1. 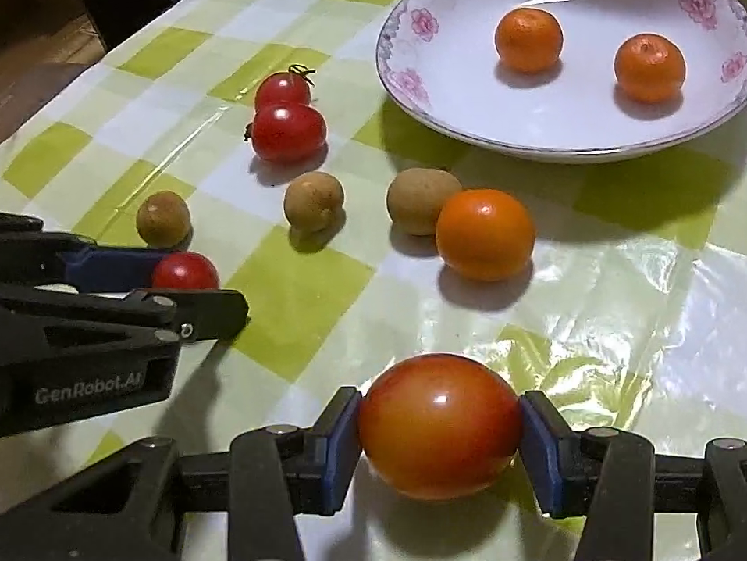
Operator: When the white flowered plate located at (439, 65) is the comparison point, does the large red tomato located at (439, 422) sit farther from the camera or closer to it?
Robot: closer
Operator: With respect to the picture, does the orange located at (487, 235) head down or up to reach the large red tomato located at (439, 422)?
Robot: down
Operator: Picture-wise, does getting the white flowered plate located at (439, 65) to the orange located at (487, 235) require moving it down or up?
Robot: down
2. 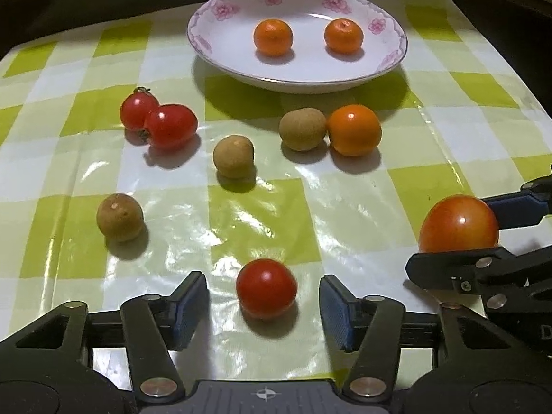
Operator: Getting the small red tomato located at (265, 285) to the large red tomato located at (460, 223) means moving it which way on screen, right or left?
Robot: right
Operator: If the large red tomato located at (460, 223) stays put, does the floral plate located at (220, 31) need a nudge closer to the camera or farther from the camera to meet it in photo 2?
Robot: closer
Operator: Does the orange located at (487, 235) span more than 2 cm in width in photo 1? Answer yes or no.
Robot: Yes.
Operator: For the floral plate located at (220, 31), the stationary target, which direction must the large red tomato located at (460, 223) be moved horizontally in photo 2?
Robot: left
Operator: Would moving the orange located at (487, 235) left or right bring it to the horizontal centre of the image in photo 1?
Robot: left
